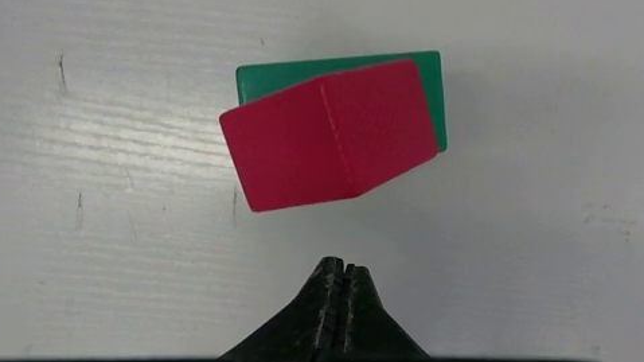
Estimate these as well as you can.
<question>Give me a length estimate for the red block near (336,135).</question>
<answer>approx. 5.7 cm</answer>
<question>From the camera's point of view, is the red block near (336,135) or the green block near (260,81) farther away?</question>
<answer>the green block</answer>
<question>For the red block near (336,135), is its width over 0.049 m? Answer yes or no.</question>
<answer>no</answer>
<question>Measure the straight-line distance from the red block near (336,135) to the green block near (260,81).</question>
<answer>approx. 4.0 cm</answer>
